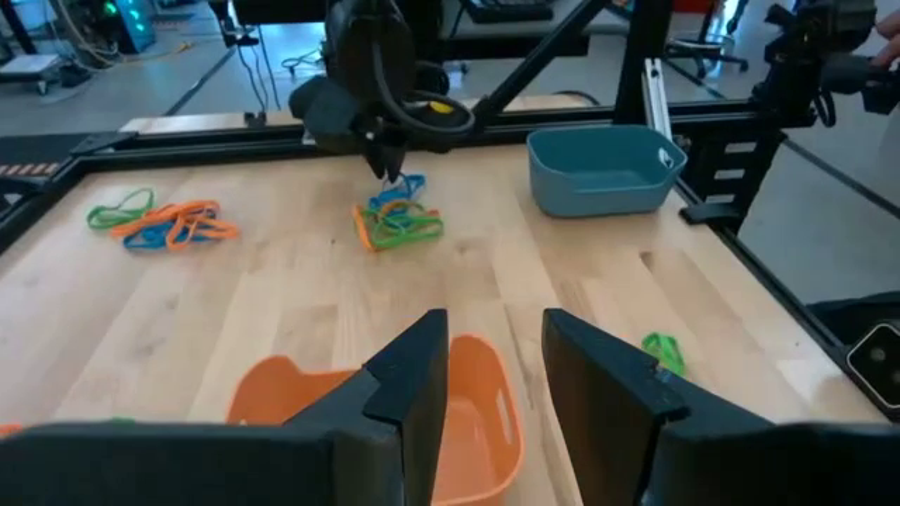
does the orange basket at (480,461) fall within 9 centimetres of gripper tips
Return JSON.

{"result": false}

